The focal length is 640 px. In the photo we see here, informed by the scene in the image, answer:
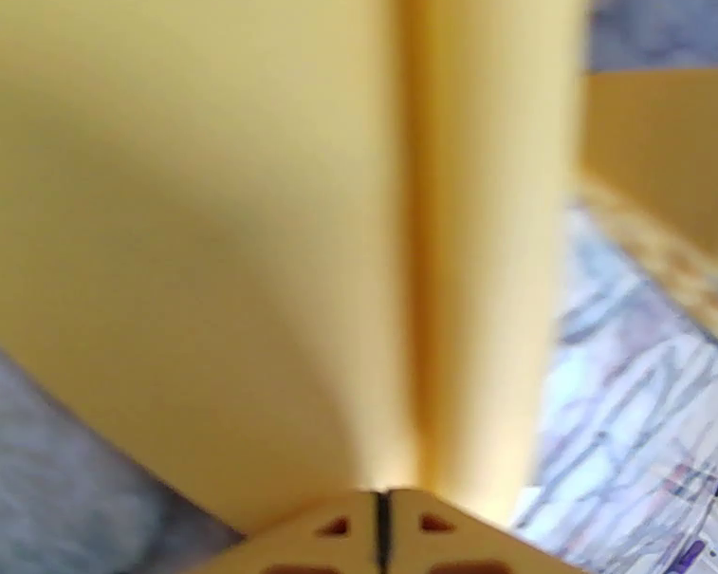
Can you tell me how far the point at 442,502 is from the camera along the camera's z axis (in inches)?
3.42

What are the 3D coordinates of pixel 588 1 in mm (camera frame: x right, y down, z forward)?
(42, -52, 103)

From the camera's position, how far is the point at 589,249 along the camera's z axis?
13.4 cm

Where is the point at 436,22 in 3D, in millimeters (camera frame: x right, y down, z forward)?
(10, -33, 75)

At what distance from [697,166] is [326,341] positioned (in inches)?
2.43

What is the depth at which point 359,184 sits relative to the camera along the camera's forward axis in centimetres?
7.9

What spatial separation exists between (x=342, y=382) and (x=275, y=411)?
1.1cm

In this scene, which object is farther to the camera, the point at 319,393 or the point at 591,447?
the point at 591,447

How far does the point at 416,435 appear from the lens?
0.102m

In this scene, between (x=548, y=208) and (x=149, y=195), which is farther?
(x=548, y=208)

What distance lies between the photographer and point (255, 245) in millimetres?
72

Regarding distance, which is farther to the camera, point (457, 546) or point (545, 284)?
point (545, 284)

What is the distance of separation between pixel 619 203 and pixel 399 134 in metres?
0.043

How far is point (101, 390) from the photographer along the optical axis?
66 mm

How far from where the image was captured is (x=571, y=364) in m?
0.148

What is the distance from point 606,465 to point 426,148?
16.7 centimetres

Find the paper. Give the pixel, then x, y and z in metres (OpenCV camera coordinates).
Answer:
(211, 116), at (-0.016, -0.017, 0.063)

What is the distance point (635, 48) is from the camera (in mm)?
122
